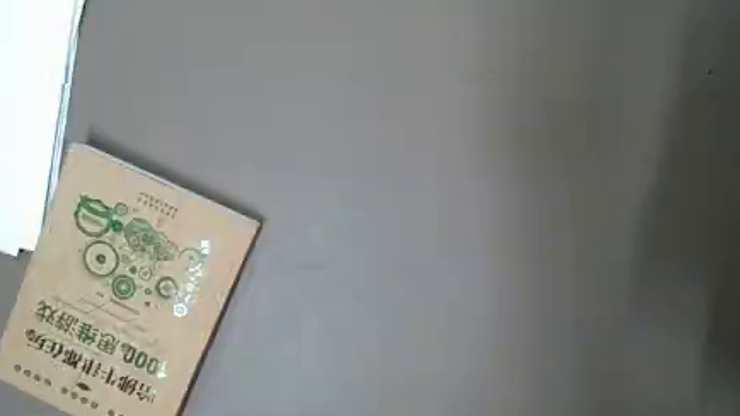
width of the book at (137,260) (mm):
170
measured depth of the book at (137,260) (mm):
567
